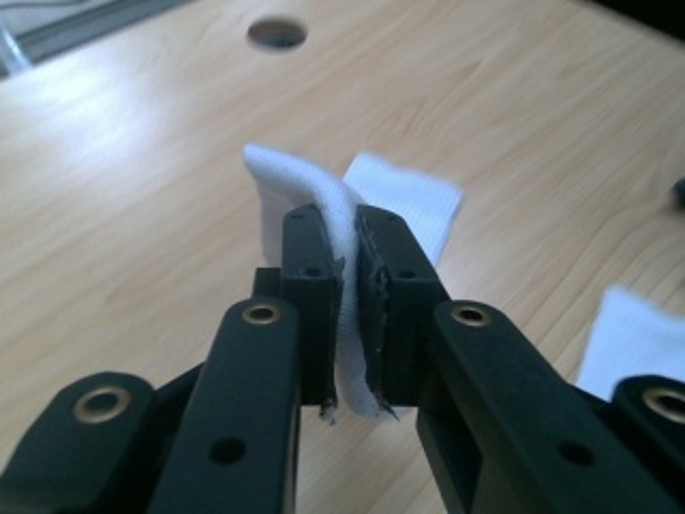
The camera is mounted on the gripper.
Ranking the surface at [266, 95] and the surface at [155, 309] by distance from the camera, which comes out farther?

the surface at [266, 95]

Using depth, how far is the surface at [108, 127] from the surface at [591, 37]? No need to be exact.

395 mm

distance from camera to the surface at [671, 187]? No need to be exact.

315 mm

Which is nearer in depth, the surface at [591, 37] or the surface at [63, 311]?

the surface at [63, 311]

How far apart are the surface at [63, 311] and the surface at [155, 309] in real space, point to point? No need to be exact.

47 mm

how far away is the surface at [266, 95] from the surface at [671, 187]
No need to be exact.

277 mm

Work out which of the surface at [11, 270] and the surface at [108, 127] is closer to the camera.

the surface at [11, 270]

